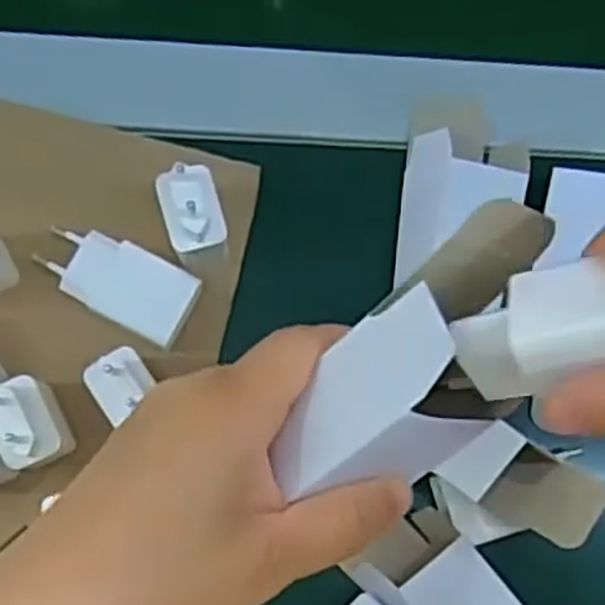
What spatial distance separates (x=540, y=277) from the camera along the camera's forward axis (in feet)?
0.745

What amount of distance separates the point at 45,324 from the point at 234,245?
10.7 cm

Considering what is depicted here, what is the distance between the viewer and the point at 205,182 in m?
0.419

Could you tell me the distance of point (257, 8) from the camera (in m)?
0.869

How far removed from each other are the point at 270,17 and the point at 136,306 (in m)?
0.520

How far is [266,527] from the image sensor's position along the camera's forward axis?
0.239 meters

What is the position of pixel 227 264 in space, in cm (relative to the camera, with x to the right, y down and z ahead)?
(-4.0, -2.0, 46.9)

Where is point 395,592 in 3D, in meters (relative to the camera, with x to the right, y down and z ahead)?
(0.046, 0.144, 0.424)

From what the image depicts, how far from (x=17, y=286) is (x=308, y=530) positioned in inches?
10.83

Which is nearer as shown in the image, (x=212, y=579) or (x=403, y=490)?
(x=212, y=579)

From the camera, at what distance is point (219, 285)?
0.469 meters

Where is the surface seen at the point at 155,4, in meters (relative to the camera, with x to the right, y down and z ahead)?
(-0.141, -0.284, 0.874)

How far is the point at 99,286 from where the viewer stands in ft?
1.444

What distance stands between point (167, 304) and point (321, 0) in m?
0.547

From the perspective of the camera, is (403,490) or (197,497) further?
(403,490)

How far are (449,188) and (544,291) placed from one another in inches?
9.83

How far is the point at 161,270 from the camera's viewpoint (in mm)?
446

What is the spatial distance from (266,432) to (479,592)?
0.746ft

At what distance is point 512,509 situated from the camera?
0.425 m

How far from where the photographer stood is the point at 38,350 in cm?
46.4
